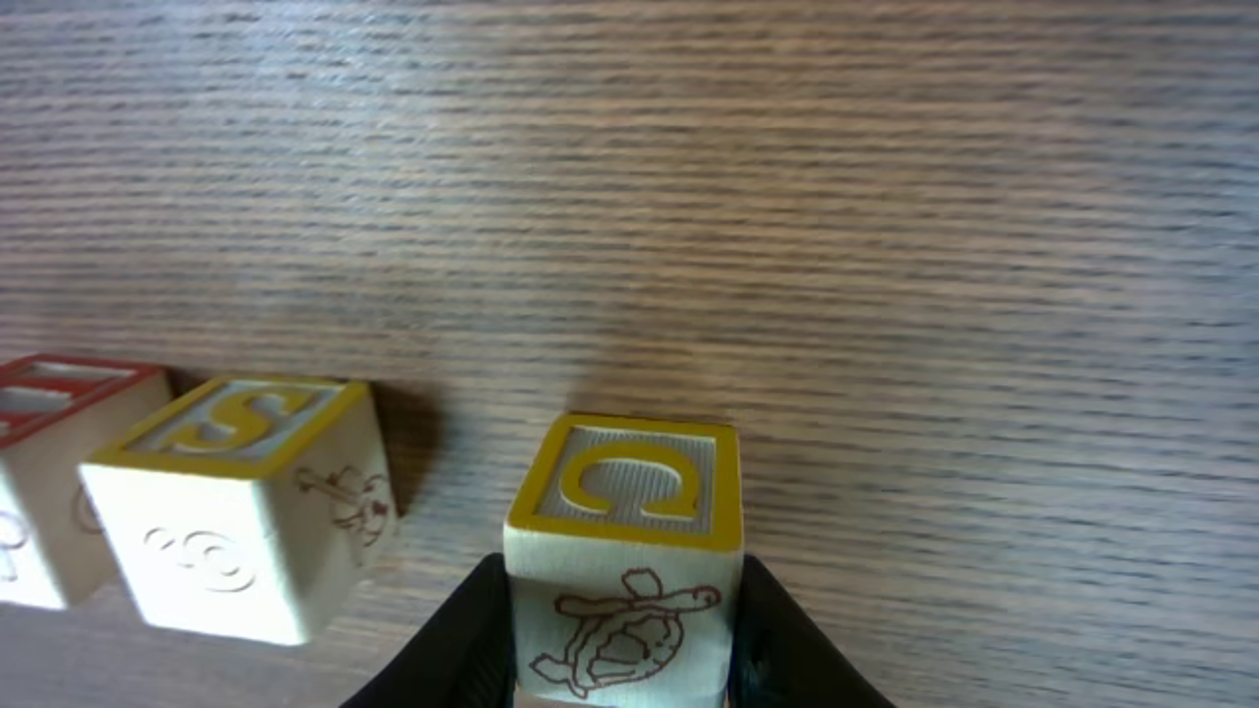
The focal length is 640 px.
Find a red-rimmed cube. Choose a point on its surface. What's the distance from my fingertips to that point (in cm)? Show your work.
Where the fingertips would meet: at (622, 586), depth ≈ 9.5 cm
Red-rimmed cube: at (75, 400), depth ≈ 10.3 cm
Forward = object depth − fingertip depth = 10.3 − 9.5 = 0.8 cm
Right of the fingertips ≈ -8.9 cm
Down from the fingertips ≈ -2.7 cm
Straight-line distance = √(forward² + right² + down²) = √(0.8² + (-8.9)² + (-2.7)²) = 9.3 cm
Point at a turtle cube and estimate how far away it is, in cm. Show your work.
Position in the image: (622, 528)
Opposite edges: (506, 553), (739, 570)
Apparent span = √((739 − 506)² + (570 − 553)²) = 234 px
Real span ≈ 2.8 cm
Distance from the camera = focal length × real span ÷ apparent span = 640 × 2.8 ÷ 234 = 7.7 cm
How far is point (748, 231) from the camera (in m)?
0.088
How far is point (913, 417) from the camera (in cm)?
9.5
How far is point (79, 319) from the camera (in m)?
0.115
